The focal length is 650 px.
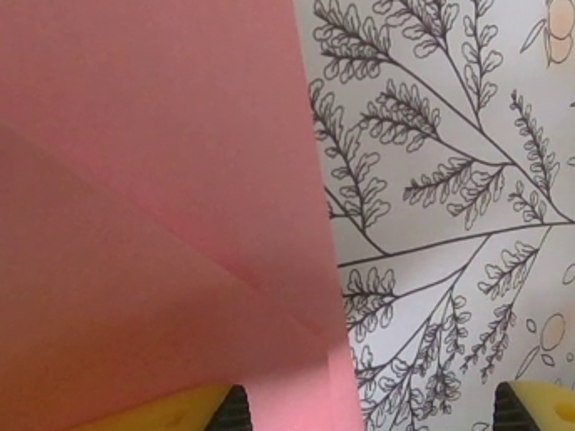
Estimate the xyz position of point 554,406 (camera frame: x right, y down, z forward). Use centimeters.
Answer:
(3.3, 2.4, 7.8)

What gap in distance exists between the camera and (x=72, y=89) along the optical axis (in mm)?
75

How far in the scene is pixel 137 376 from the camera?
87 millimetres

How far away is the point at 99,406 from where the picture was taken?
3.33 inches

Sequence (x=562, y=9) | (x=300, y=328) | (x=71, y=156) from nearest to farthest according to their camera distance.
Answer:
(x=71, y=156), (x=300, y=328), (x=562, y=9)

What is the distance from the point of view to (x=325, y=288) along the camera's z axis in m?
0.10

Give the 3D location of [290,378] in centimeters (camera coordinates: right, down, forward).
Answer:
(0.1, 2.4, 10.1)

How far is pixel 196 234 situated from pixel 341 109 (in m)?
0.03

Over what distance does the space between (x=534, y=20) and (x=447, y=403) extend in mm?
76

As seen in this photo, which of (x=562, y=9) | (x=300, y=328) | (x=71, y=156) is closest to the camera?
(x=71, y=156)

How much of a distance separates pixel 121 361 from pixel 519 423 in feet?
0.16

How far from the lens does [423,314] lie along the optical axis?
11.8 cm

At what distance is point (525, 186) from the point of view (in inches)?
5.00

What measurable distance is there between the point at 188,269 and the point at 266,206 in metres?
0.01

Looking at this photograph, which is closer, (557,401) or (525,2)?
(557,401)

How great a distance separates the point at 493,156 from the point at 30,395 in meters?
0.09

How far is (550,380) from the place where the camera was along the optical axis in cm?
14.8

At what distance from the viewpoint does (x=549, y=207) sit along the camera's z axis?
0.437ft

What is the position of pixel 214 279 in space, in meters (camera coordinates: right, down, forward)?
(-0.009, 0.008, 0.090)

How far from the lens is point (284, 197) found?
0.308 ft

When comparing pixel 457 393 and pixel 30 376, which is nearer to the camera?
pixel 30 376

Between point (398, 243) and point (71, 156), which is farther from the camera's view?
point (398, 243)
